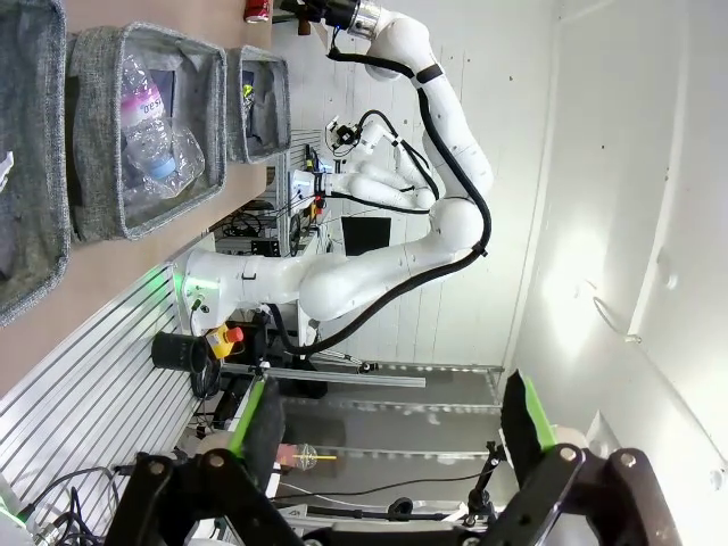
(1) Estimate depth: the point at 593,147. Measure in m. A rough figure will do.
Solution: 2.5
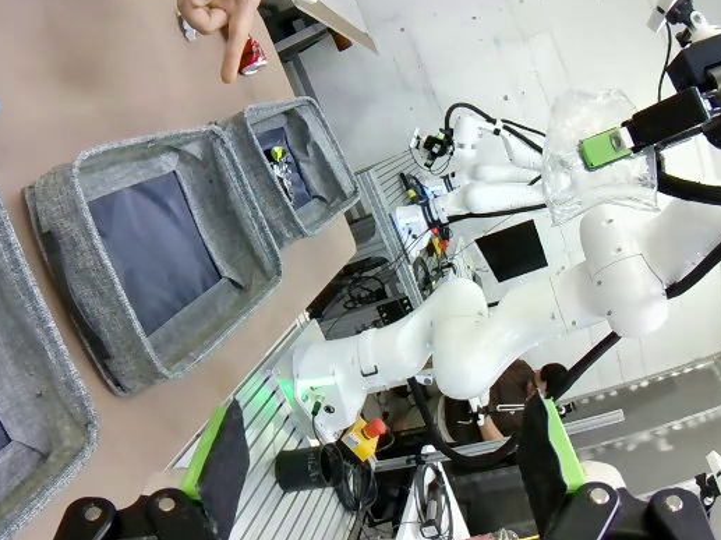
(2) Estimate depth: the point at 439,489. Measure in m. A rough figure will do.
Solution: 1.2
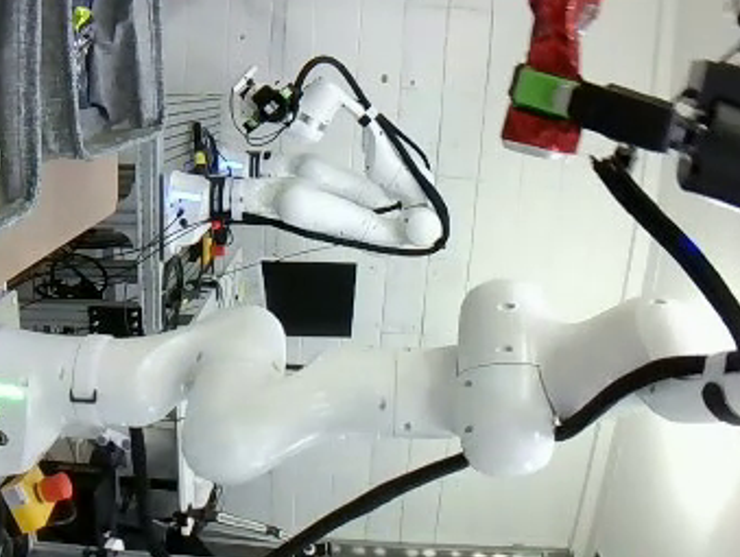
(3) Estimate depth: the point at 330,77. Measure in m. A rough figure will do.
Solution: 1.9
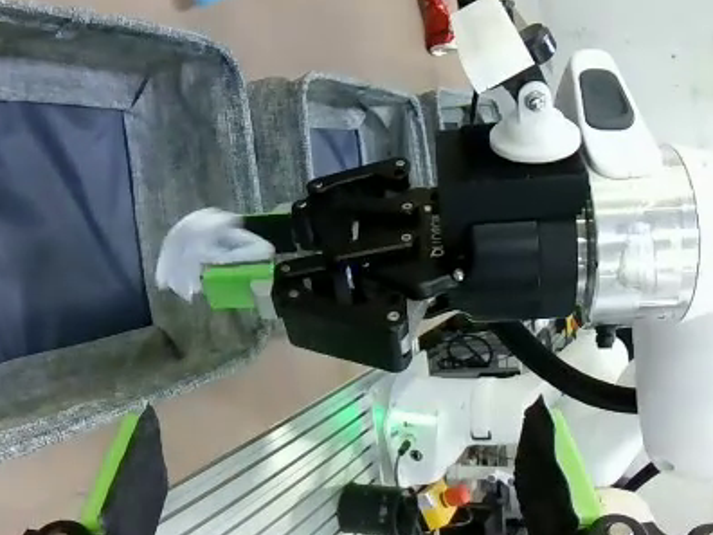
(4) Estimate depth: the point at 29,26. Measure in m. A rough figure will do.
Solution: 0.3
